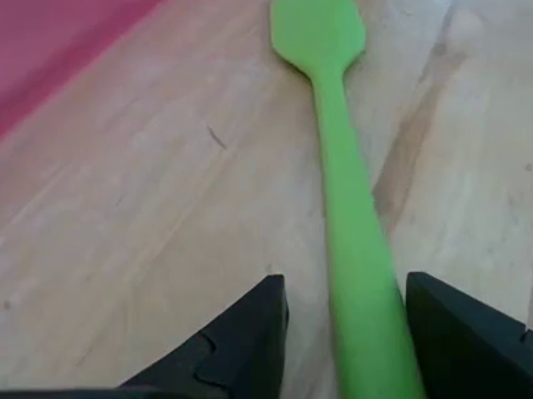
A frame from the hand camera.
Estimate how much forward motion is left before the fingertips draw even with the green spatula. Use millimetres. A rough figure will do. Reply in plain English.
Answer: 89 mm from the fingertips.
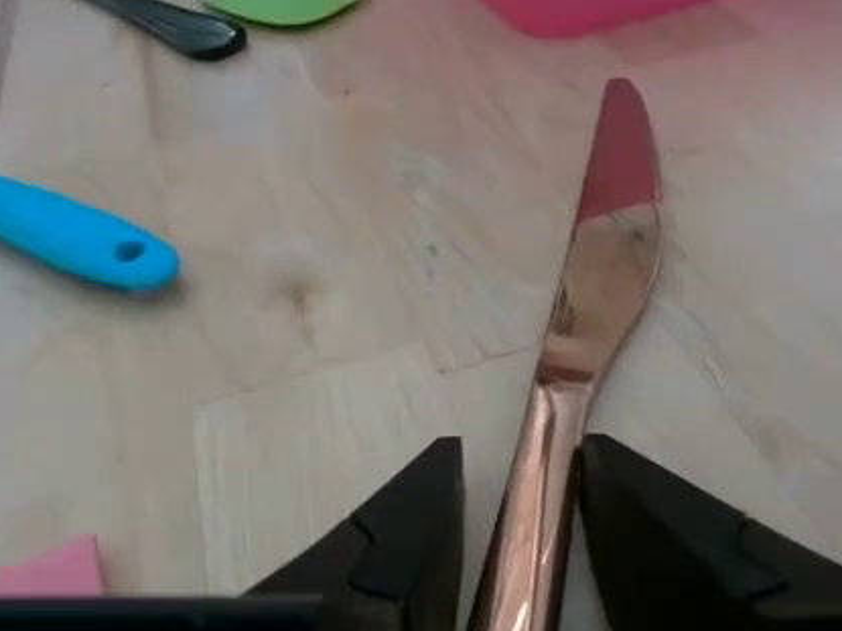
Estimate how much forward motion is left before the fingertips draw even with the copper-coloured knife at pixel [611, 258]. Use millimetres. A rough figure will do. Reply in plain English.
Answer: 32 mm from the fingertips.
